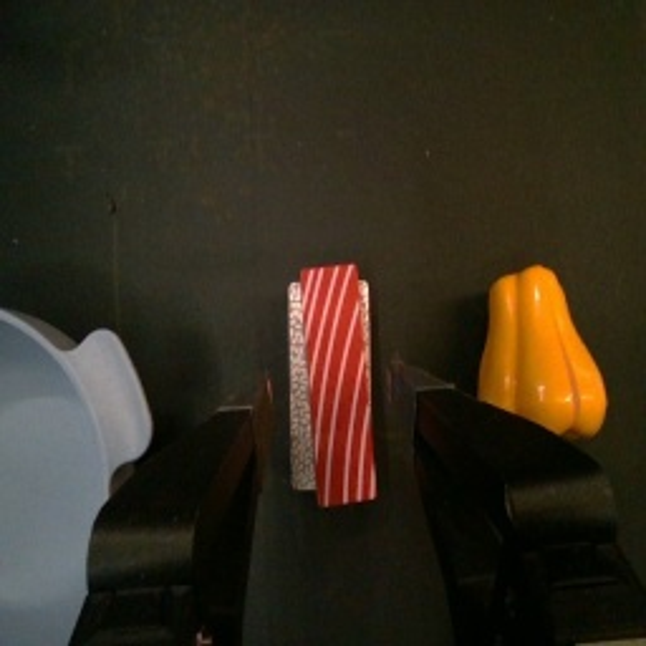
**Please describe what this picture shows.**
A dark two-fingered gripper is positioned around a red-and-white striped block lying on a patterned piece, with part of a pale blue container on the left and a shiny yellow-orange vegetable-shaped object on the right.

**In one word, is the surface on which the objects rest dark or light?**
Dark

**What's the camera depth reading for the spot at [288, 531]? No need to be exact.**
Around 19 centimetres.

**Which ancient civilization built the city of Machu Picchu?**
Machu Picchu was built by the Inca civilization.

